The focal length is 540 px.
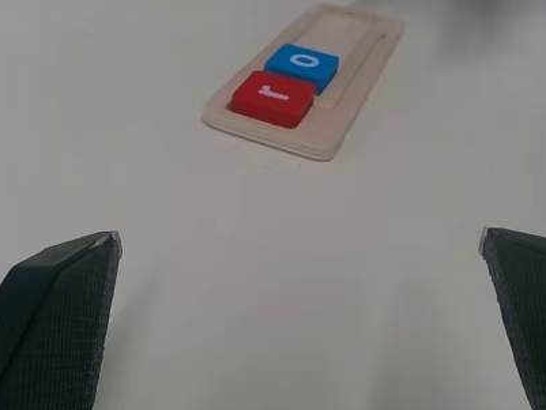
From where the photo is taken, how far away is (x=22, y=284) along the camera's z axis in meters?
0.072

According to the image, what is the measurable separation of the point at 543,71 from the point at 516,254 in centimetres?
27.8

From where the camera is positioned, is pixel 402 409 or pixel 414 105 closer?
pixel 402 409

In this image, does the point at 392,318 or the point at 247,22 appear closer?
the point at 392,318

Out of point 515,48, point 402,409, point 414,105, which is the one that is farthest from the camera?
point 515,48

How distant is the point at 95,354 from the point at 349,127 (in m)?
0.178

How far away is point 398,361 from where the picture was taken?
0.150 meters

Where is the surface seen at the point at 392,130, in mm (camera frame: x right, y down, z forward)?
(56, -35, 250)

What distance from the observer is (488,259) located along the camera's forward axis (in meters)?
0.103

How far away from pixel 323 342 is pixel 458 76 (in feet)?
0.685

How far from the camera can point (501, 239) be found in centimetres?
9.7

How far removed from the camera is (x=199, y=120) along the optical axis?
0.233 m

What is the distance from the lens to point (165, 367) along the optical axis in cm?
14.1

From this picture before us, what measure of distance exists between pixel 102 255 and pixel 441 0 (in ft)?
1.250

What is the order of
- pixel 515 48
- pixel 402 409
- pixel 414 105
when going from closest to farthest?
pixel 402 409, pixel 414 105, pixel 515 48

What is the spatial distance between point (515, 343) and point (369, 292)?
0.254 feet

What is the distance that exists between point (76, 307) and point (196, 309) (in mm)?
78

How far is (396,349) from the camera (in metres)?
0.153

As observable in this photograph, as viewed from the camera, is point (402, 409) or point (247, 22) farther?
point (247, 22)

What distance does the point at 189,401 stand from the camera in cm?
13.4

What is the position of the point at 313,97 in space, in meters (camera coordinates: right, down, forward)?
(0.020, -0.051, 0.253)

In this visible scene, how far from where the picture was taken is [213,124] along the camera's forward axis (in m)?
0.231

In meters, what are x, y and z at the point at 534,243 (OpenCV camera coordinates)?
(0.043, 0.006, 0.088)
